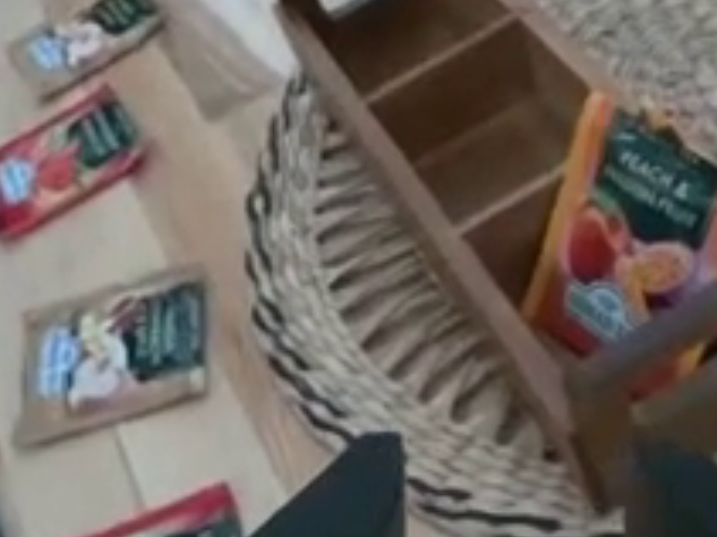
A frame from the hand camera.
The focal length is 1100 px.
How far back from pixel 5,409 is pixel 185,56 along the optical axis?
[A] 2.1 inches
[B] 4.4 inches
B
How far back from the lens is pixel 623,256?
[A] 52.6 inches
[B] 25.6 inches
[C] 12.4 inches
C
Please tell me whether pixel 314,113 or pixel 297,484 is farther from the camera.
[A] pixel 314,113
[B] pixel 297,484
A
